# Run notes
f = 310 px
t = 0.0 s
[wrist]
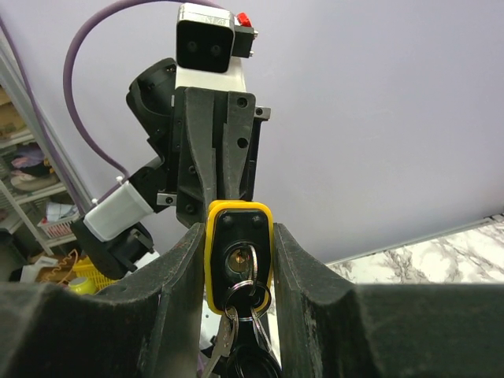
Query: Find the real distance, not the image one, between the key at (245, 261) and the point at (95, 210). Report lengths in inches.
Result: I get 16.1in.
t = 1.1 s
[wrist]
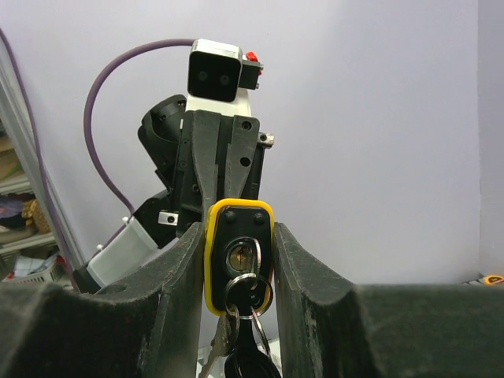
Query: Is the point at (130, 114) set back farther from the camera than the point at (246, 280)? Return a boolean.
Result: true
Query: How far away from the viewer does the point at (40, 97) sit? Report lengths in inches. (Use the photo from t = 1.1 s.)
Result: Depth: 23.2in.
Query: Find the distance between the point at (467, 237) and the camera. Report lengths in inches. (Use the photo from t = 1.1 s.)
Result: Depth: 34.8in.
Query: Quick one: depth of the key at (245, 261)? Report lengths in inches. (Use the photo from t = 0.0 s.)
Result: Looks like 5.0in.
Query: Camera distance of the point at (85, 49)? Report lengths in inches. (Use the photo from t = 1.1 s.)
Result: Looks like 22.9in.
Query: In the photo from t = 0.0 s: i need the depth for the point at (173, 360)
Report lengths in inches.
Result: Estimated at 3.3in.
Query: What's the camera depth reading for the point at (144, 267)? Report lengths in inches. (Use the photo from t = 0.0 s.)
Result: The point at (144, 267) sits about 3.7in away.
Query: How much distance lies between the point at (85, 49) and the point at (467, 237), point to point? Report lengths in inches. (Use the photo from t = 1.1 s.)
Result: About 41.9in apart.
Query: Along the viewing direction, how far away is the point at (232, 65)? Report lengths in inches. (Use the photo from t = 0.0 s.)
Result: 9.9in, roughly.
